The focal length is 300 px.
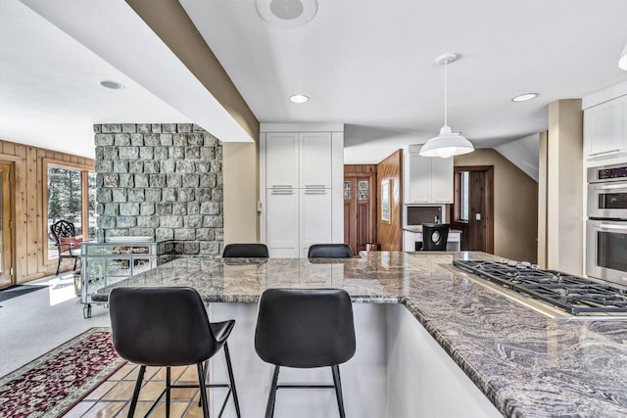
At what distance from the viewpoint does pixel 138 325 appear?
1.16m

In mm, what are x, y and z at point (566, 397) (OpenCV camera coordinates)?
(462, 345, 544)

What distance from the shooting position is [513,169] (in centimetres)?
535

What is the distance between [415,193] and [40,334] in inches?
198

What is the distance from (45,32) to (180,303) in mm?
1940

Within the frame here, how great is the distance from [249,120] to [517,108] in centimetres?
284

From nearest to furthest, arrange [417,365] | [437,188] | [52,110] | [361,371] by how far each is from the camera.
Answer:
[417,365], [361,371], [52,110], [437,188]

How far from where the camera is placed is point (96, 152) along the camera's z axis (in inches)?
147

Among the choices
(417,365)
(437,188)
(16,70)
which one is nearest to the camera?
(417,365)

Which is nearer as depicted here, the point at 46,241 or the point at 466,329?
the point at 466,329

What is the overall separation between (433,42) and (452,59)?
0.92 feet

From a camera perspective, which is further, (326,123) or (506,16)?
(326,123)

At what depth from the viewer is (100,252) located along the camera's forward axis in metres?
3.33

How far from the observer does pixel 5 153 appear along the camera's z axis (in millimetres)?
4656

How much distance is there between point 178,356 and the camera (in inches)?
46.3

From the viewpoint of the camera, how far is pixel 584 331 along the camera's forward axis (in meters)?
0.85

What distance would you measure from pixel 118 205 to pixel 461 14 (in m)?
4.02

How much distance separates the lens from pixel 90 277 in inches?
133

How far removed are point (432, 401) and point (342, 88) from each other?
238 cm

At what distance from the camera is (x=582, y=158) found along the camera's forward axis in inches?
112

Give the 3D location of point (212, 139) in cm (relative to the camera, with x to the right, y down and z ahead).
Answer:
(-127, -87, 373)

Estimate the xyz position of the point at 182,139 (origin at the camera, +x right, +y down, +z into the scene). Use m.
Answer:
(-1.63, -0.87, 3.73)

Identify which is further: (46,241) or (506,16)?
(46,241)
